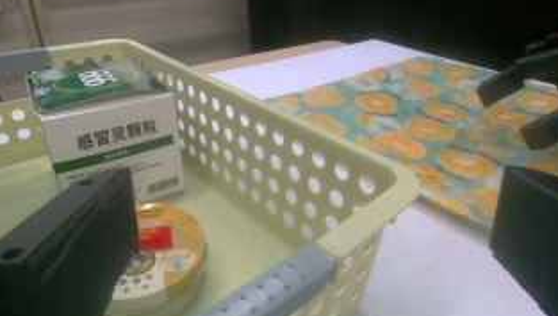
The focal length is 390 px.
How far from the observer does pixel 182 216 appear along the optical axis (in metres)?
0.22

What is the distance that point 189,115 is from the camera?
0.28 metres

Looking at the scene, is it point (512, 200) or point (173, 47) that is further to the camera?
point (173, 47)

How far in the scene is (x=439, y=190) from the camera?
0.29m

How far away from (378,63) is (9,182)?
1.593ft

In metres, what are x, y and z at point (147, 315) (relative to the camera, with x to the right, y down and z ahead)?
(-0.061, 0.073, 0.178)

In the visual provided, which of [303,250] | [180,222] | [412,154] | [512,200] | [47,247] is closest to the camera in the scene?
[47,247]

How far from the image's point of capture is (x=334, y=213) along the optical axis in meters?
0.20

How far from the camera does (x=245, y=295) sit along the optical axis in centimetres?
10.2

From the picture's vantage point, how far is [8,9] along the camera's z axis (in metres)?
1.22

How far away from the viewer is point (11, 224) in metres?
0.24

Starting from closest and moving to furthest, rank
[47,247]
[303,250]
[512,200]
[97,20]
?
[47,247]
[512,200]
[303,250]
[97,20]

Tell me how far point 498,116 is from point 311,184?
315 millimetres

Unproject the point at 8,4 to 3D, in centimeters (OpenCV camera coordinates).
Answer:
(-86.0, -48.7, 121.1)

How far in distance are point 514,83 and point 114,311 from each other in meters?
0.38

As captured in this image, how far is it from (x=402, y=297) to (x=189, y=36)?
166.0 centimetres

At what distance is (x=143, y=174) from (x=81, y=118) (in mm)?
54

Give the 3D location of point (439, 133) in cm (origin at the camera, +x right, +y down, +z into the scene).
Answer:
(15.8, -2.5, 38.1)

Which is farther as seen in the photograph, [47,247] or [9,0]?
[9,0]

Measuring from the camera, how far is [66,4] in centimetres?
132.2

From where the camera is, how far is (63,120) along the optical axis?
21.0cm

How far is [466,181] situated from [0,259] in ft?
1.04

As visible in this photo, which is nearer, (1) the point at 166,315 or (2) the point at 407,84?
(1) the point at 166,315
